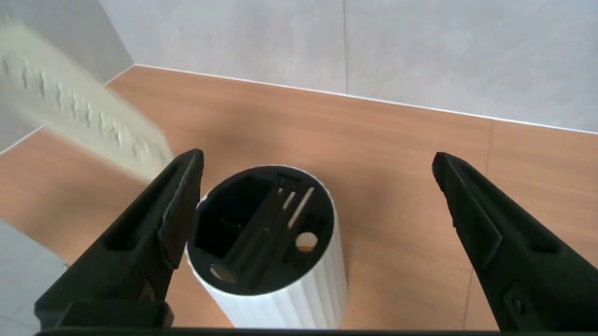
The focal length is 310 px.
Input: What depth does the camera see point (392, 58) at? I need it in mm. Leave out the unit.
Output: 618
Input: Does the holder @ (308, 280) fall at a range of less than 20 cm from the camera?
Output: No.
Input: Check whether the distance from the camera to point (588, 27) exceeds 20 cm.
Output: Yes.
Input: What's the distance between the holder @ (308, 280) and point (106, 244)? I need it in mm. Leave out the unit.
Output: 212
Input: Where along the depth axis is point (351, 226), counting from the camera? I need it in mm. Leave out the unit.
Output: 516
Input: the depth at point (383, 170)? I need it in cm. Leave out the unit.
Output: 59.4
